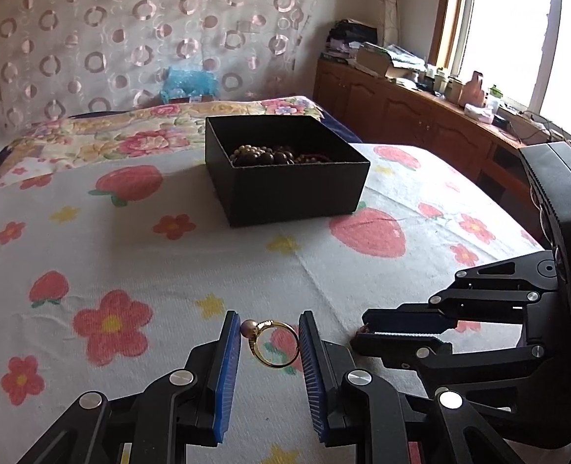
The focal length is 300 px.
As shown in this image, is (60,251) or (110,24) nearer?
(60,251)

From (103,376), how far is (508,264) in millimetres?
256

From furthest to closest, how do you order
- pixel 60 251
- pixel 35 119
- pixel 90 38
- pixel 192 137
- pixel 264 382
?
pixel 35 119 → pixel 90 38 → pixel 192 137 → pixel 60 251 → pixel 264 382

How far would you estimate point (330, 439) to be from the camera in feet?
0.210

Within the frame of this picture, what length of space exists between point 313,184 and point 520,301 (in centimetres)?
18.2

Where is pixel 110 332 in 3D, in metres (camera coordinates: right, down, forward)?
(-0.108, 0.062, 0.158)

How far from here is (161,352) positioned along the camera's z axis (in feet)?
0.512

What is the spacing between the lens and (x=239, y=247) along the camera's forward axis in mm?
236

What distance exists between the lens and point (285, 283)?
214 mm

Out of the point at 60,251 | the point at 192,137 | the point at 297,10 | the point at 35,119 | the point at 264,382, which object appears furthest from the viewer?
the point at 297,10

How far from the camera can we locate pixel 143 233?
23.2cm

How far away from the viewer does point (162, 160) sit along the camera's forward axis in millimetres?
333

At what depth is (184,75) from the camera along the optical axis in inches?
70.16

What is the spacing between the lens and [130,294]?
18.3 cm

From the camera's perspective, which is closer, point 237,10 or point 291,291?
point 291,291

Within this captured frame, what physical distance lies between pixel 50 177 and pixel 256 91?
2.007 metres

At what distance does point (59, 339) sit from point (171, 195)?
0.565ft

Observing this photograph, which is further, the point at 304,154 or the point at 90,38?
the point at 90,38

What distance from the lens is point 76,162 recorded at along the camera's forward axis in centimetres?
83.9

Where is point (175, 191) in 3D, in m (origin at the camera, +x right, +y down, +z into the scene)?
(-0.108, -0.041, 0.285)

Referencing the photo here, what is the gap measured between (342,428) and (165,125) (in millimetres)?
1287

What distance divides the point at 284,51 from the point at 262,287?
218.2cm

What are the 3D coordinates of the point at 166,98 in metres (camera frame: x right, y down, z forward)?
(-0.754, -0.867, 1.712)
